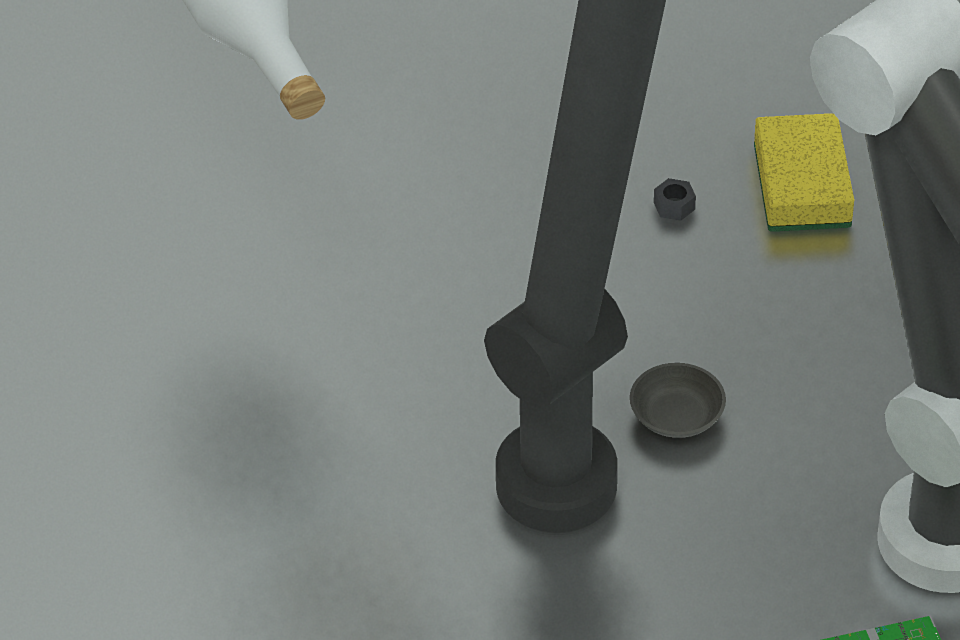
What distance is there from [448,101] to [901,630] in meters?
0.711

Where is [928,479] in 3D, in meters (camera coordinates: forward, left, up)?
(2.215, -0.334, -0.119)

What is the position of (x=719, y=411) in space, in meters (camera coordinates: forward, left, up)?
(2.396, -0.193, -0.074)

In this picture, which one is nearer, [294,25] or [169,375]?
[169,375]

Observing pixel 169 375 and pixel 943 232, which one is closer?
pixel 943 232

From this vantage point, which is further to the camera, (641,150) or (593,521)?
(641,150)

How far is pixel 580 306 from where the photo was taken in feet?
7.107

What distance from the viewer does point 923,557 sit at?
89.49 inches

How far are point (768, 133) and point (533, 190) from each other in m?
0.211

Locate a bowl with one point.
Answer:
(677, 399)

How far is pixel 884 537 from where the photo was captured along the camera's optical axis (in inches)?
90.45

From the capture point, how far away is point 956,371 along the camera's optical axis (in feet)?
7.074

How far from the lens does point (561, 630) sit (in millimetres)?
2277

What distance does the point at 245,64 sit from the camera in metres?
2.723

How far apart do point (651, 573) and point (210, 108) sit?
2.152 feet

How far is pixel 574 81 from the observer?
1.982 metres

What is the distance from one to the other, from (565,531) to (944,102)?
0.510m

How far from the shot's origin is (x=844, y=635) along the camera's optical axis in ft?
7.328
